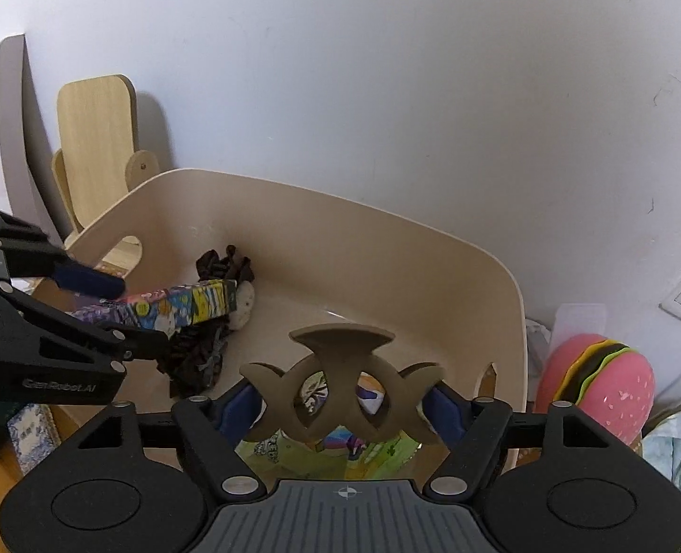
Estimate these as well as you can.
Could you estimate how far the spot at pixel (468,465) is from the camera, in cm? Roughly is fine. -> 6 cm from the camera.
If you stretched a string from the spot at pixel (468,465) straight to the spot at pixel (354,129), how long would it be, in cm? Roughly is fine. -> Around 25 cm.
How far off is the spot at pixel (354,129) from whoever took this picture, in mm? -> It's 251 mm away.
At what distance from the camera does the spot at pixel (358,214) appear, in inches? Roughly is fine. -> Close to 9 in.
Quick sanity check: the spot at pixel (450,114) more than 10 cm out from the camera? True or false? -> True
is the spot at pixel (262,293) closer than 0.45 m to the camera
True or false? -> True
